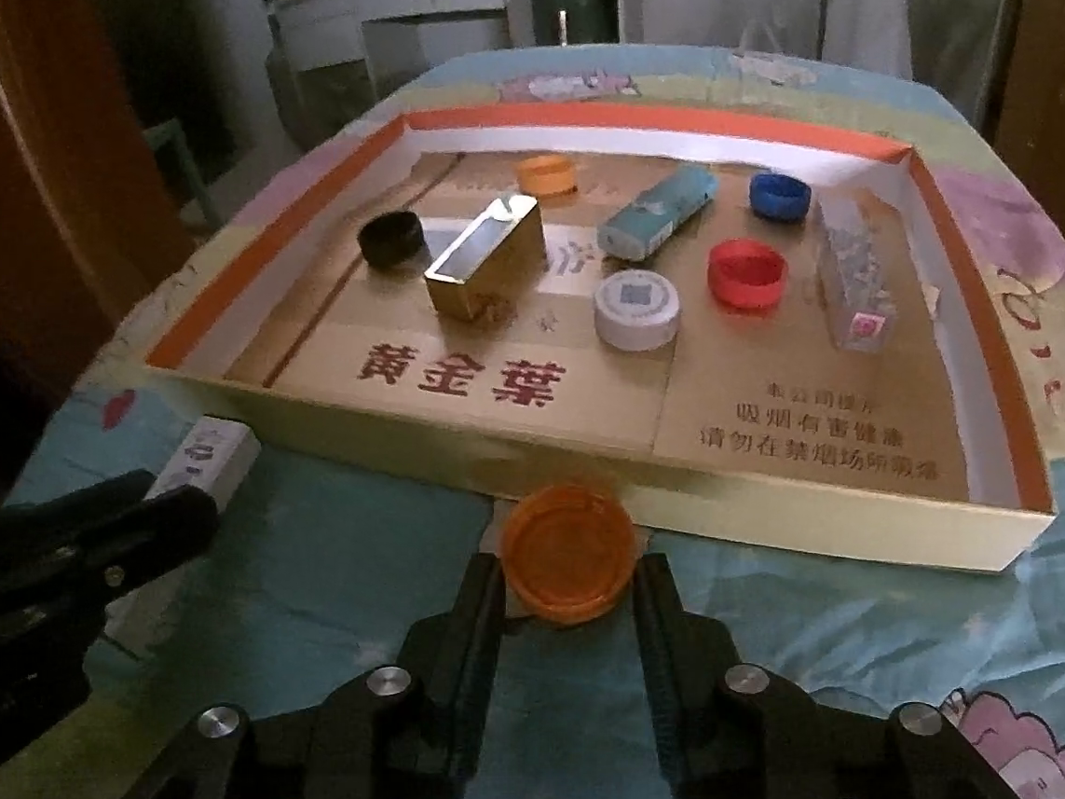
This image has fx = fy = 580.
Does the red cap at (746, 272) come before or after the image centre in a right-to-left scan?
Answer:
Before.
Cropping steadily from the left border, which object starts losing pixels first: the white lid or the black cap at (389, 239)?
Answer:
The black cap.
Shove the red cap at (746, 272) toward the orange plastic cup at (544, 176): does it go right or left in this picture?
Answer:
Left.
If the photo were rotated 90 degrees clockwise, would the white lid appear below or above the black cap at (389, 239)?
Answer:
Below.
